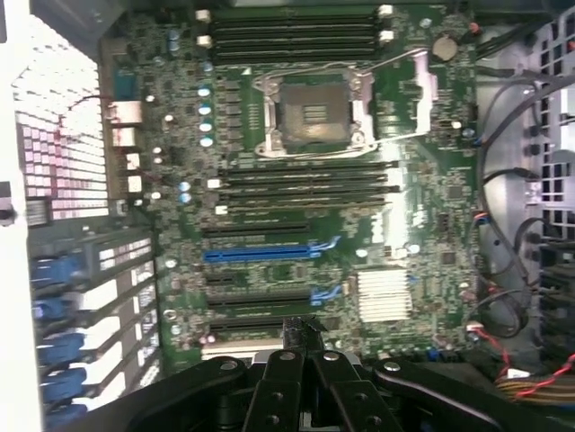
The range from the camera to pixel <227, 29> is 11 inches.
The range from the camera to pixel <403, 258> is 12 inches.
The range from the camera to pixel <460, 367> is 12 inches.
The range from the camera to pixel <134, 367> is 10 inches.
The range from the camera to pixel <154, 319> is 12 inches.
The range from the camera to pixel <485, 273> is 12 inches.
